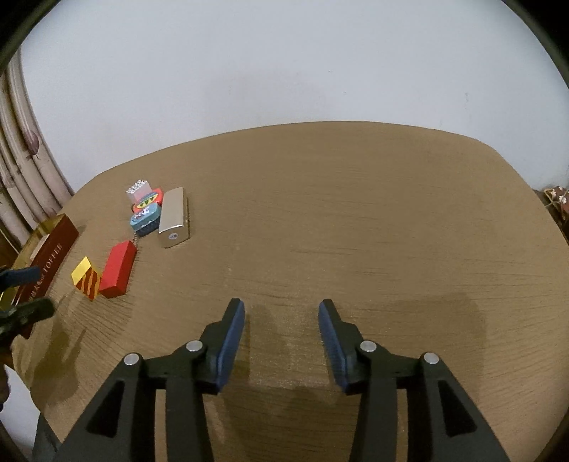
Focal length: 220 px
Input: What's the distance to pixel x=461, y=222 from the camera position? In inches, please. Round it.
Output: 6
Input: How far back from the lens is pixel x=200, y=167? In inches, please. Round it.
Output: 11
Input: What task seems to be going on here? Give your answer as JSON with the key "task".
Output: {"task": "robot grippers appear to be handling or sorting small objects on a table"}
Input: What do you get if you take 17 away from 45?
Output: Taking 17 away from 45 leaves 28.
Input: Could you estimate how far the desk @ x=356, y=231 is from the camera? In inches, please. Round it.
Output: 6
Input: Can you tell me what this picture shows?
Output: A brown tabletop with a few small colourful blocks and box-like items grouped toward the left, dark gripper fingers reaching in from the bottom and left edges, and a pale wall behind.
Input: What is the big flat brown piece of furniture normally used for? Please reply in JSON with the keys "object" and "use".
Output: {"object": "table", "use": "holding things up on a flat surface for working, eating or playing"}
